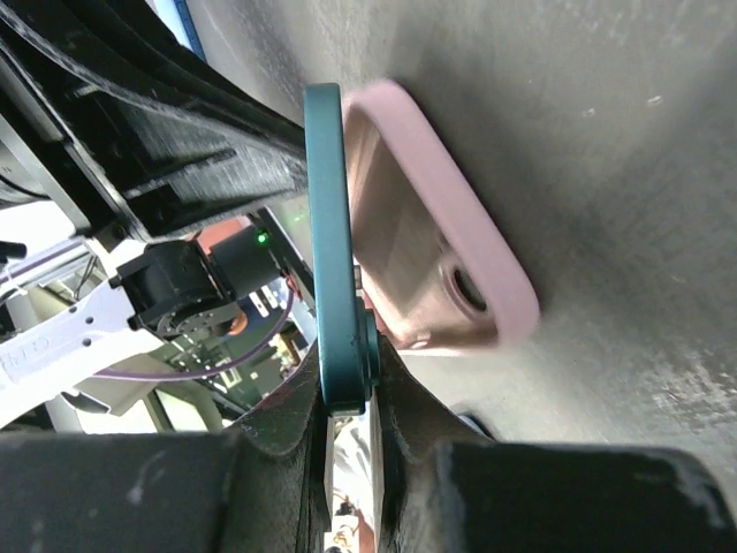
What's the distance from my viewpoint to the spot at pixel [437, 33], in mm? Number only.
88

What's the camera depth reading for the spot at pixel [478, 270], in mm? Number only.
93

Depth ordering question: the spot at pixel [504, 142] in front of the spot at pixel [715, 255] relative to the camera? Reply YES or NO.
NO.

please estimate depth for the spot at pixel [711, 433]
Measure in mm. Number only.
81

The spot at pixel [317, 143] — depth, in mm? Number only.
88

